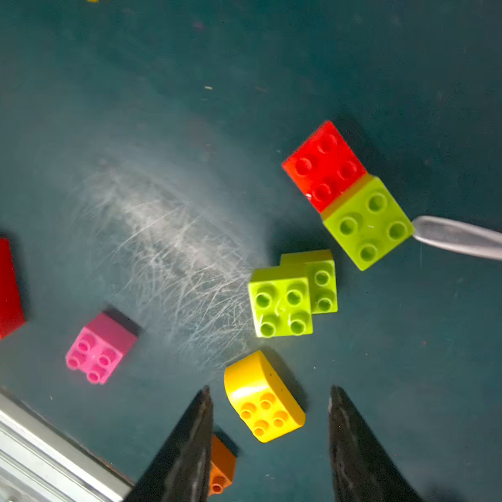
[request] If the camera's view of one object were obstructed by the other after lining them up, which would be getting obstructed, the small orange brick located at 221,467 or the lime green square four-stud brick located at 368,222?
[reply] the small orange brick
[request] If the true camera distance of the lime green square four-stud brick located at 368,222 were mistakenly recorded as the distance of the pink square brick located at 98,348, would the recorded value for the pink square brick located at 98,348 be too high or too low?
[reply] too low
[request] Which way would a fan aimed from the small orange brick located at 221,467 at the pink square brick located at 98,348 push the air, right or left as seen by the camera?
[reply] left
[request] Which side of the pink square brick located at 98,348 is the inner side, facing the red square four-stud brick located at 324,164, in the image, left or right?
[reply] right
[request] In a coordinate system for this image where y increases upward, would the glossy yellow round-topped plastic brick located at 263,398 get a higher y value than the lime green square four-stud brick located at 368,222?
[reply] no
